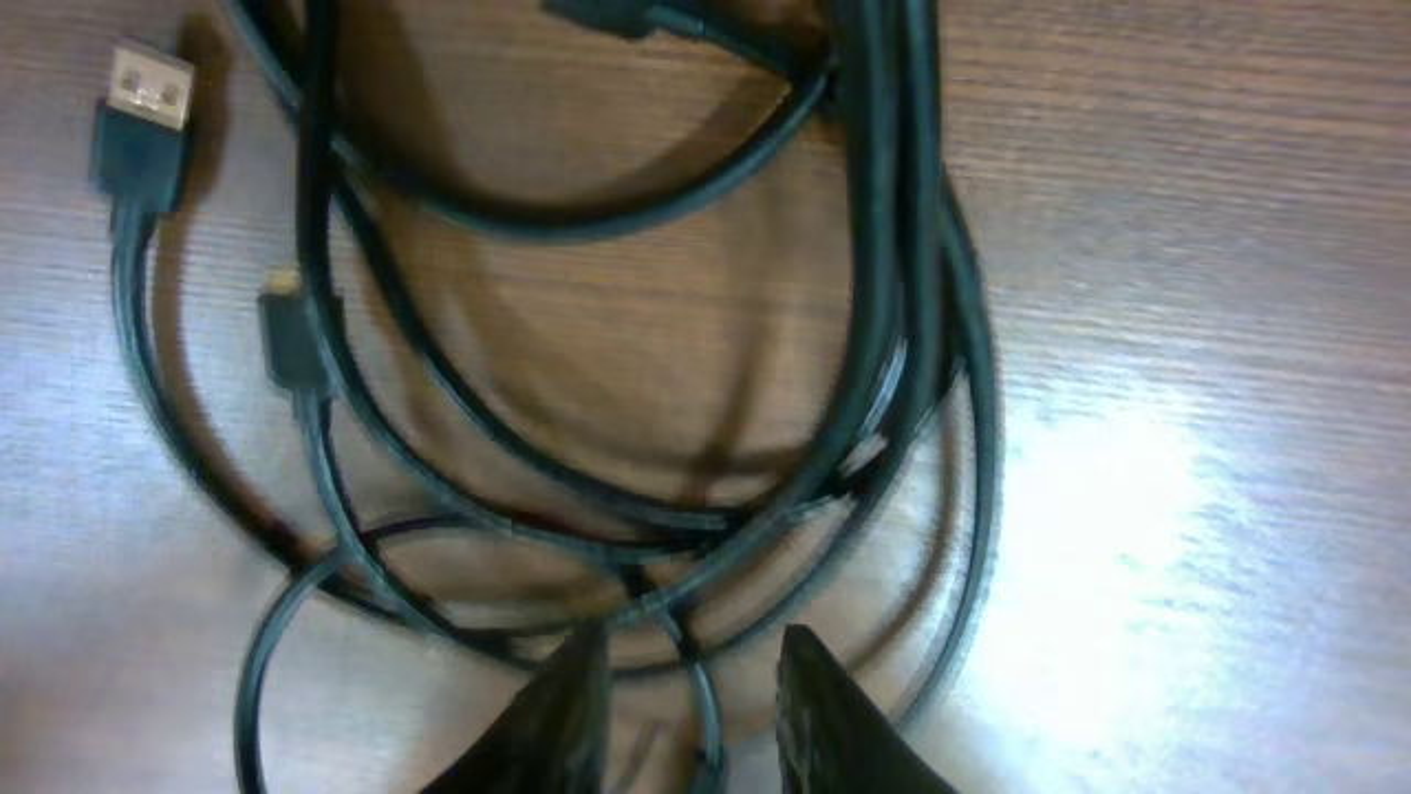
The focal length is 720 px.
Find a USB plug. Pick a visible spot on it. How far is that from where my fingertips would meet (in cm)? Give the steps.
Where the fingertips would meet: pixel (697, 657), depth ≈ 9.5 cm
USB plug: pixel (144, 109), depth ≈ 14.2 cm
Ahead = object depth - fingertip depth = 14.2 - 9.5 = 4.7 cm
Right of the fingertips ≈ -11.1 cm
Down from the fingertips ≈ -9.2 cm
Distance = √(ahead² + right² + down²) = √(4.7² + (-11.1)² + (-9.2)²) = 15.2 cm
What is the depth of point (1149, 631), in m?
0.179
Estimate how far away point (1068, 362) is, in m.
0.152
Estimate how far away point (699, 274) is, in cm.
15.2
